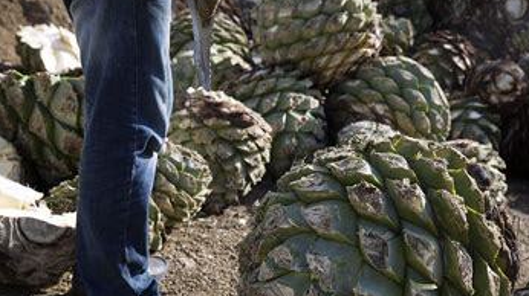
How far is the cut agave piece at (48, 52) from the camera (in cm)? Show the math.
Opposite edges: (15, 48), (79, 49)
Real size ≈ 25.2 cm
Size in pixels = √((79 − 15)² + (49 − 48)²) = 64 px
Focal length ≈ 910 px
Depth = focal length × real size ÷ size in pixels = 910 × 25.2 ÷ 64 = 358.3 cm
